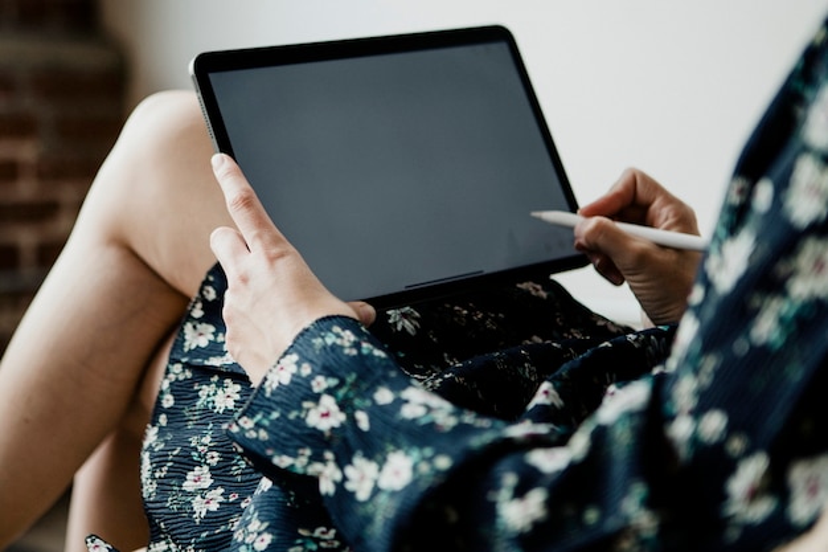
- Is the tablet at (397,158) small enough across to fit a 9.3cm opening?
- no
- In the actual world, the stylus at (631,229) is how far from the tablet at (397,158)? [cm] Tell me briefly.
- 16.2cm or so.
- Estimate the actual length of the tablet at (397,158). [cm] Tell me briefly.
- It measures roughly 27.9cm.
